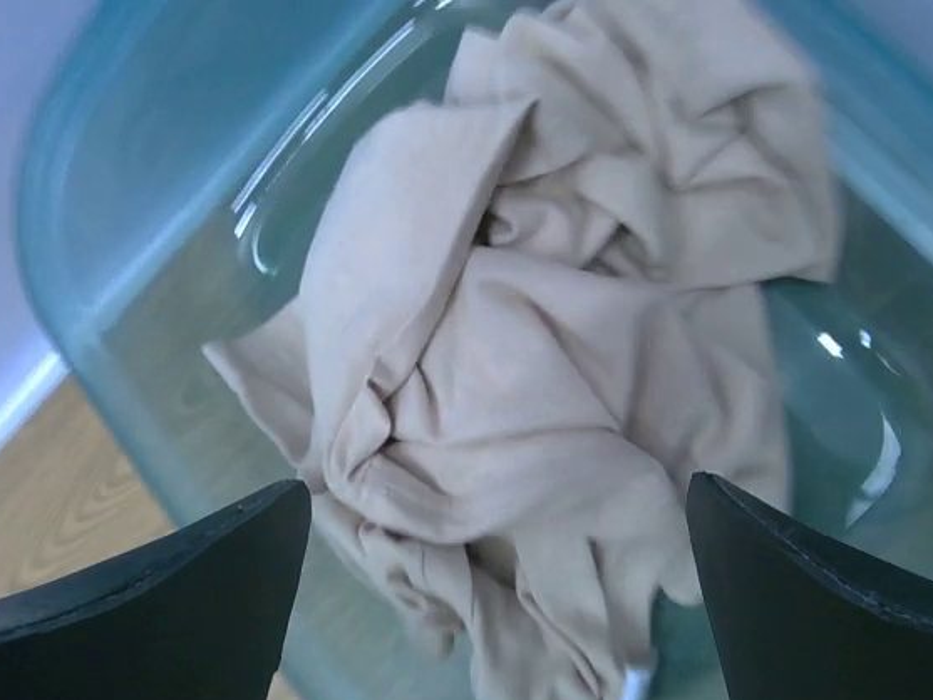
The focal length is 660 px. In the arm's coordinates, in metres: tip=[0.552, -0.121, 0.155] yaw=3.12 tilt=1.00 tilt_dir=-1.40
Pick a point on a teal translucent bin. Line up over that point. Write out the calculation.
Teal translucent bin: pixel (81, 183)
Going straight down, the gripper lands at: (592, 482)
Offset right in the picture ≈ -0.180 m
Offset up in the picture ≈ 0.115 m
Picture right, in the arm's axes = (cos(yaw), sin(yaw)) = (cos(3.12), sin(3.12)) = (-1.000, 0.022)
Picture up, in the arm's axes = (-sin(yaw), cos(yaw)) = (-0.022, -1.000)
Move = offset right * picture right + offset up * picture up = -0.180 * (-1.000, 0.022) + 0.115 * (-0.022, -1.000) = (0.177, -0.119) m
New position = tip + move = (0.552, -0.121) + (0.177, -0.119) = (0.729, -0.240) m
Length of the move = sqrt(0.177^2 + (-0.119)^2) = 0.213 m
Lined up before moving (within 0.02 m)? 0.213 >= 0.02, so no
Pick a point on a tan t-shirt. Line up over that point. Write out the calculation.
Tan t-shirt: pixel (533, 402)
Going straight down, the gripper lands at: (592, 482)
Offset right in the picture ≈ -0.007 m
Offset up in the picture ≈ 0.026 m
Picture right, in the arm's axes = (cos(yaw), sin(yaw)) = (cos(3.12), sin(3.12)) = (-1.000, 0.022)
Picture up, in the arm's axes = (-sin(yaw), cos(yaw)) = (-0.022, -1.000)
Move = offset right * picture right + offset up * picture up = -0.007 * (-1.000, 0.022) + 0.026 * (-0.022, -1.000) = (0.006, -0.026) m
New position = tip + move = (0.552, -0.121) + (0.006, -0.026) = (0.558, -0.147) m
Length of the move = sqrt(0.006^2 + (-0.026)^2) = 0.027 m
Lined up before moving (within 0.02 m)? 0.027 >= 0.02, so no
